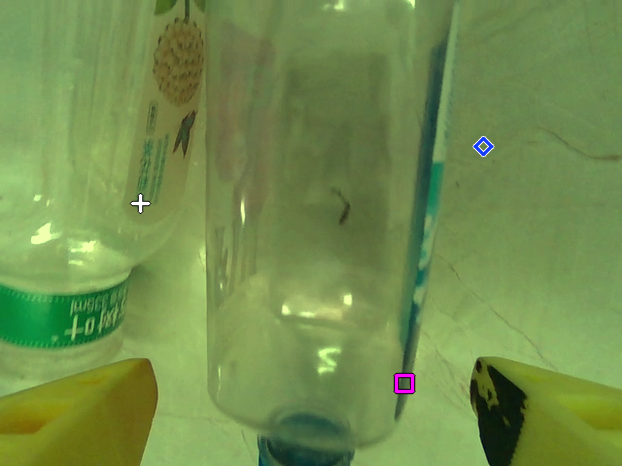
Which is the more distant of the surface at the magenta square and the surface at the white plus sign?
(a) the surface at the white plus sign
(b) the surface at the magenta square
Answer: b
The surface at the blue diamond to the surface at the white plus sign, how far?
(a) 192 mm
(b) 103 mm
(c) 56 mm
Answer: b
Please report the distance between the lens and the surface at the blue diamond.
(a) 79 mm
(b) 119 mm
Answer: b
